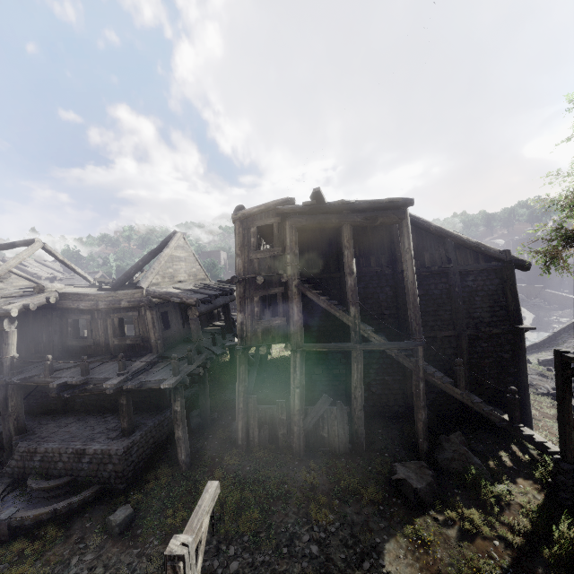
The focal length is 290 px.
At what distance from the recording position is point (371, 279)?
13359mm

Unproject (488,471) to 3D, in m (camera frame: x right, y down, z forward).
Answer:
(7.11, 6.51, 10.14)

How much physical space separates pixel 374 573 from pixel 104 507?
857 cm

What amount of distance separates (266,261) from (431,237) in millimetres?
7742

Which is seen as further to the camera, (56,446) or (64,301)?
(64,301)

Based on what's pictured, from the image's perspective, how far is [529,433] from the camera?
1060 centimetres

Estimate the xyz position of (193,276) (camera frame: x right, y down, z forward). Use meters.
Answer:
(-6.11, -0.67, 18.70)

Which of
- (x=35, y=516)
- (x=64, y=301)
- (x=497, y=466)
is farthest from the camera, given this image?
(x=64, y=301)

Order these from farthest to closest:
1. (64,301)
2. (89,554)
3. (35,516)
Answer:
1. (64,301)
2. (35,516)
3. (89,554)

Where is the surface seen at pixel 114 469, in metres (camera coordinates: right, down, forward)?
(-5.96, 6.30, 9.91)

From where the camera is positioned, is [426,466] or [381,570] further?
[426,466]

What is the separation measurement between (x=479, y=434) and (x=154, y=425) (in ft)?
44.6

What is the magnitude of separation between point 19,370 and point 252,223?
36.3 ft

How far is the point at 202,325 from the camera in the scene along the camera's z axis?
1788 cm

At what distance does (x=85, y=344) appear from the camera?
13.4 m

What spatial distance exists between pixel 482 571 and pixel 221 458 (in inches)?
335

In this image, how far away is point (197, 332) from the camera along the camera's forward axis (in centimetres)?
1298

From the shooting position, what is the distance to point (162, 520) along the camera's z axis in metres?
8.95

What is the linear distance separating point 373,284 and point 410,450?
6.87m

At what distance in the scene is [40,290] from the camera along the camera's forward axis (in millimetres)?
12961

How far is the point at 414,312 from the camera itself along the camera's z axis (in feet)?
36.1

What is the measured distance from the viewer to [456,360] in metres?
11.0
